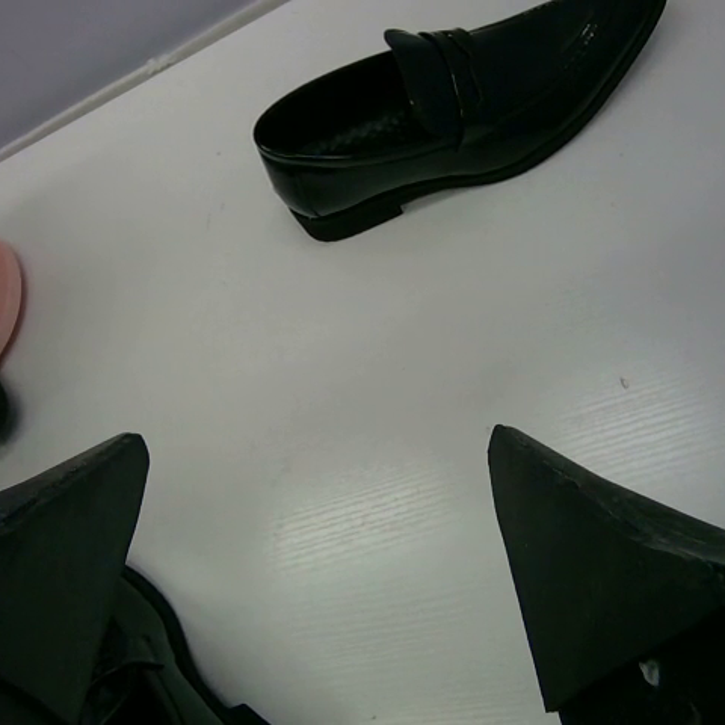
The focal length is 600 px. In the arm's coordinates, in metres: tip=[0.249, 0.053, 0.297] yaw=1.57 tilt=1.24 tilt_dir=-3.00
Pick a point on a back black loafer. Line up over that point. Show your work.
Back black loafer: pixel (452, 109)
Going straight down, the gripper lands at: (491, 522)
Offset right in the image: about 0.013 m (measured in the arm's xy plane; from this camera angle, the point appears left of the landing spot)
Offset up in the image: about 0.254 m
Image right, in the arm's axes = (cos(yaw), sin(yaw)) = (cos(1.57), sin(1.57)) = (0.001, 1.000)
Image up, in the arm's axes = (-sin(yaw), cos(yaw)) = (-1.000, 0.001)
Move = offset right * image right + offset up * image up = 0.013 * (0.001, 1.000) + 0.254 * (-1.000, 0.001) = (-0.254, 0.013) m
Target = tip + move = (0.249, 0.053) + (-0.254, 0.013) = (-0.005, 0.066) m
Length of the move = sqrt((-0.254)^2 + 0.013^2) = 0.254 m
Lined up before moving (within 0.02 m)? 0.254 >= 0.02, so no
